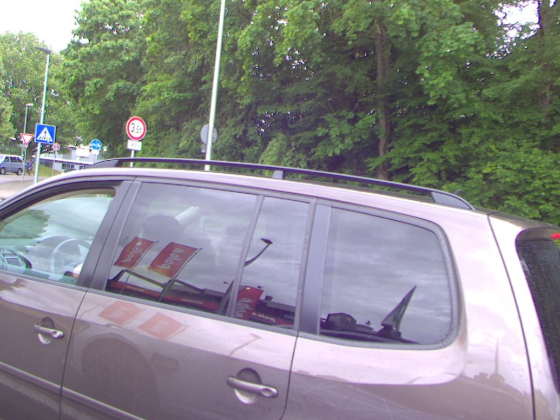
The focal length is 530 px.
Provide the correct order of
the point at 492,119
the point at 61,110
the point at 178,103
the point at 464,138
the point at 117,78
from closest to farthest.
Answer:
the point at 492,119 < the point at 464,138 < the point at 178,103 < the point at 117,78 < the point at 61,110

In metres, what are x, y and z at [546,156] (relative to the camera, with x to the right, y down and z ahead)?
(7.02, -1.36, 14.11)

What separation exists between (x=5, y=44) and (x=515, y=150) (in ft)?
257

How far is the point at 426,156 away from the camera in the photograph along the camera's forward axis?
17017mm

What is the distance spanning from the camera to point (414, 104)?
16690 millimetres

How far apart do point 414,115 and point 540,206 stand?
4.77m

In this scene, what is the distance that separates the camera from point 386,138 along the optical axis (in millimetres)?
18349

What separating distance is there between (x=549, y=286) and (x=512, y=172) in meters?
14.3

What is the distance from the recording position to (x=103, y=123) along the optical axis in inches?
1419

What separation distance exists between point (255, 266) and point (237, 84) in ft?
59.5

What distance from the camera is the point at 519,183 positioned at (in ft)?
47.7

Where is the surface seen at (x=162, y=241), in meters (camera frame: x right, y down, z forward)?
(-0.52, 0.13, 2.36)

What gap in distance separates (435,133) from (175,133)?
48.5ft

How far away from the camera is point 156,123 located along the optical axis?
29758 mm

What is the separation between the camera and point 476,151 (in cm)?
1558

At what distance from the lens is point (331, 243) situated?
1.81 m

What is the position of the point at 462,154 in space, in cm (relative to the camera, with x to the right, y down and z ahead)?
(580, -169, 1698)

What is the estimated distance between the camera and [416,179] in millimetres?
16946

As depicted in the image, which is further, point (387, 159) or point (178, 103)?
point (178, 103)

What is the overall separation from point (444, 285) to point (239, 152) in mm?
19809

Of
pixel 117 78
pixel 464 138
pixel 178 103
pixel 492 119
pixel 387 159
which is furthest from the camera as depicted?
pixel 117 78

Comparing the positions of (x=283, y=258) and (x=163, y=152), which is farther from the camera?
(x=163, y=152)

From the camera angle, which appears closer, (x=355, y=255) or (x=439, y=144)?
(x=355, y=255)
